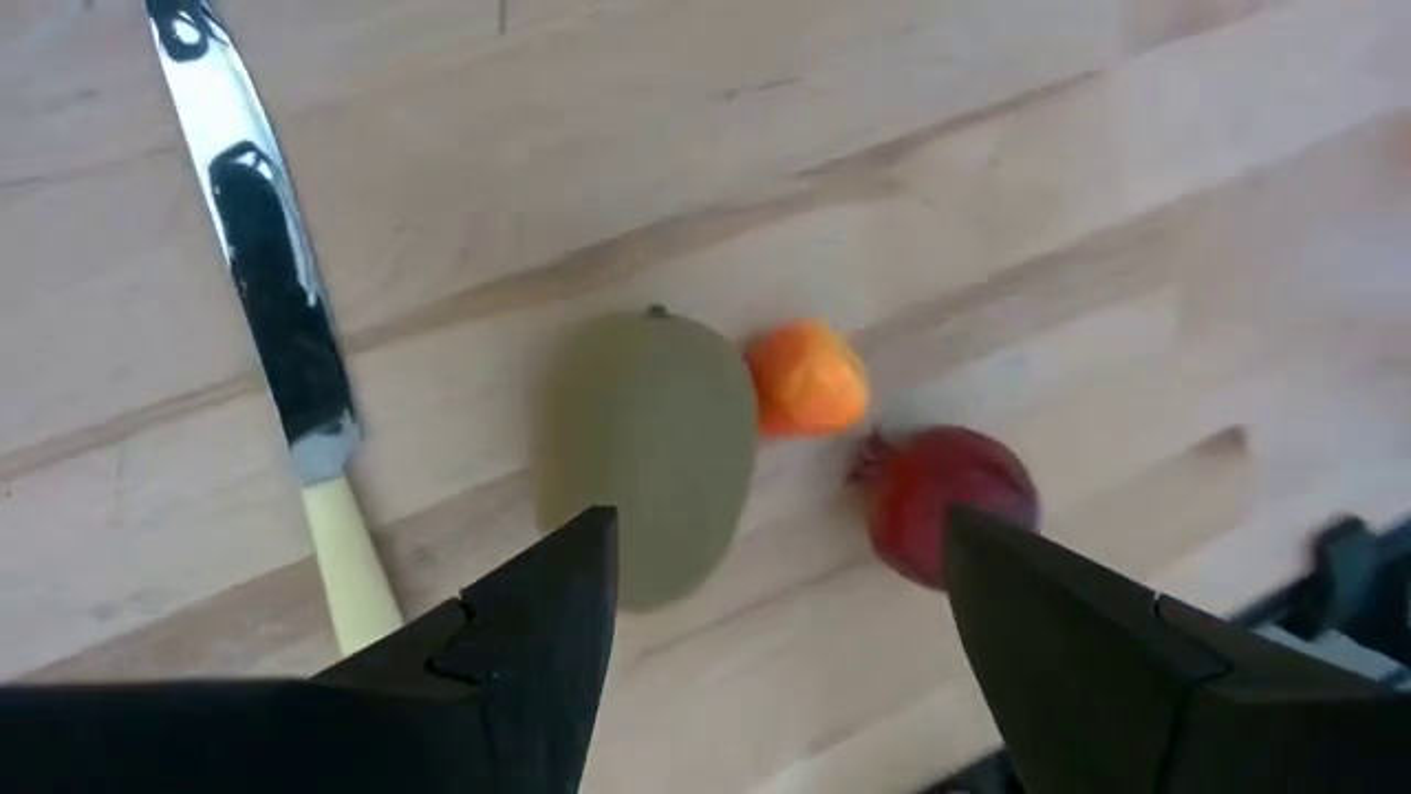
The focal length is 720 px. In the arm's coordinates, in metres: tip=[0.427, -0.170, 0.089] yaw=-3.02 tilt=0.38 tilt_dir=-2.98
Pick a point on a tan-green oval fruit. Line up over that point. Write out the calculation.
Tan-green oval fruit: at (644, 444)
Where the gripper would land: (683, 433)
Gap right in the image ≈ -0.008 m
Gap up in the image ≈ -0.001 m
Image right, in the arm's axes = (cos(yaw), sin(yaw)) = (cos(-3.02), sin(-3.02)) = (-0.993, -0.121)
Image up, in the arm's axes = (-sin(yaw), cos(yaw)) = (0.121, -0.993)
Move = gap right * image right + gap up * image up = -0.008 * (-0.993, -0.121) + (-0.001) * (0.121, -0.993) = (0.008, 0.002) m
New position = tip + move = (0.427, -0.170) + (0.008, 0.002) = (0.435, -0.168) m
Distance to move = sqrt(0.008^2 + 0.002^2) = 0.008 m
Lined up before the move (within 0.02 m)? 0.008 < 0.02, so yes
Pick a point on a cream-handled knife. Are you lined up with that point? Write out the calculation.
Cream-handled knife: at (228, 131)
Where the gripper would land: (683, 433)
Gap right in the image ≈ -0.080 m
Gap up in the image ≈ 0.060 m
Image right, in the arm's axes = (cos(yaw), sin(yaw)) = (cos(-3.02), sin(-3.02)) = (-0.993, -0.121)
Image up, in the arm's axes = (-sin(yaw), cos(yaw)) = (0.121, -0.993)
Move = gap right * image right + gap up * image up = -0.080 * (-0.993, -0.121) + 0.060 * (0.121, -0.993) = (0.087, -0.050) m
New position = tip + move = (0.427, -0.170) + (0.087, -0.050) = (0.514, -0.220) m
Distance to move = sqrt(0.087^2 + (-0.050)^2) = 0.100 m
Lined up (within 0.02 m)? 0.100 >= 0.02, so no
